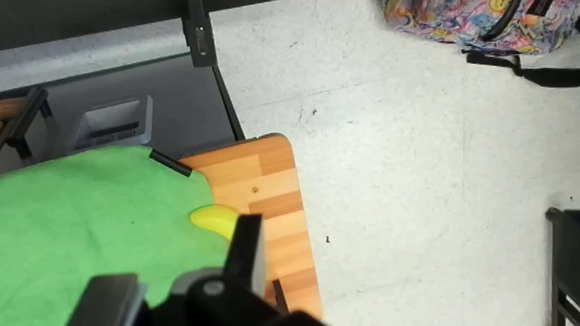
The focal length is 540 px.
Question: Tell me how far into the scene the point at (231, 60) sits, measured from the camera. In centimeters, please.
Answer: Approximately 112.6 centimetres.

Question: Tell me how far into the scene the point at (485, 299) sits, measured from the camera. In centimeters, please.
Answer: Approximately 157.1 centimetres.

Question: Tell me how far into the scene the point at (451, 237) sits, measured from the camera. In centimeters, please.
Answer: Approximately 143.9 centimetres.

